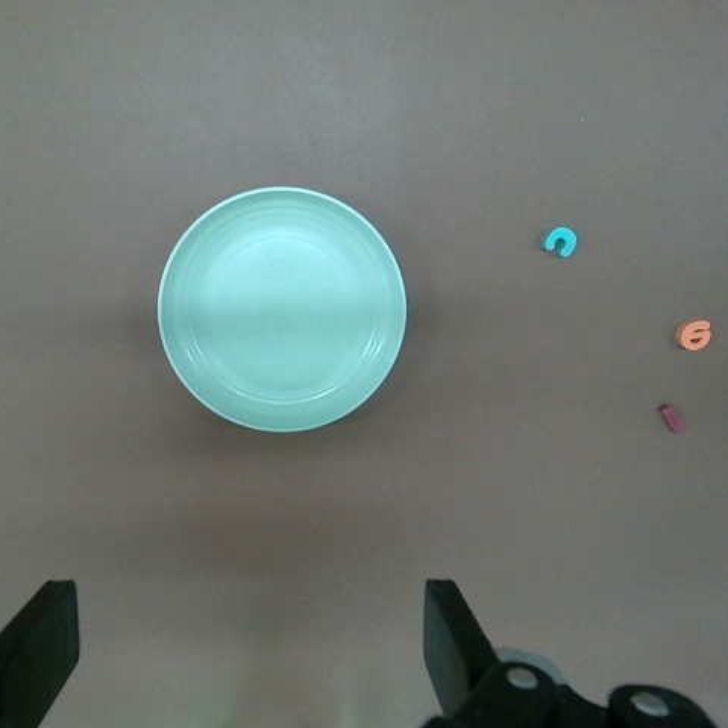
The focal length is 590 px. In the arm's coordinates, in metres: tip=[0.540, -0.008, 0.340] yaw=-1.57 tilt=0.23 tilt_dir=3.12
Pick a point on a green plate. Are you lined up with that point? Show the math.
Green plate: pixel (282, 299)
Spot straight below the gripper: (278, 317)
Error right in the picture ≈ 0.005 m
Error up in the picture ≈ 0.015 m
Picture right, in the arm's axes = (cos(yaw), sin(yaw)) = (cos(-1.57), sin(-1.57)) = (0.001, -1.000)
Picture up, in the arm's axes = (-sin(yaw), cos(yaw)) = (1.000, 0.001)
Move = error right * picture right + error up * picture up = 0.005 * (0.001, -1.000) + 0.015 * (1.000, 0.001) = (0.015, -0.005) m
Goal = tip + move = (0.540, -0.008) + (0.015, -0.005) = (0.555, -0.013) m
Distance to move = sqrt(0.015^2 + (-0.005)^2) = 0.016 m
Lined up (within 0.02 m)? 0.016 < 0.02, so yes
